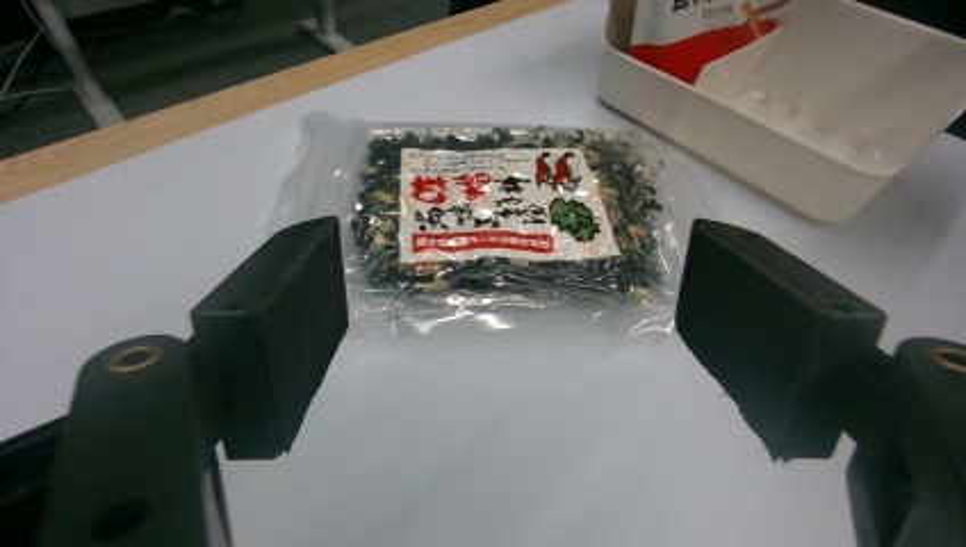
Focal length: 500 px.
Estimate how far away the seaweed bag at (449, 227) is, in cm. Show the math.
Actual span ≈ 24.0 cm
Edges: (274, 217), (677, 242)
Span in the image = √((677 - 274)² + (242 - 217)²) = 404 px
Depth = focal length × actual span / span in the image = 500 × 24.0 / 404 = 29.7 cm
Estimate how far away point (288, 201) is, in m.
0.302
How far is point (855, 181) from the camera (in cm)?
30.2
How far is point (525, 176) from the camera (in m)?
0.311
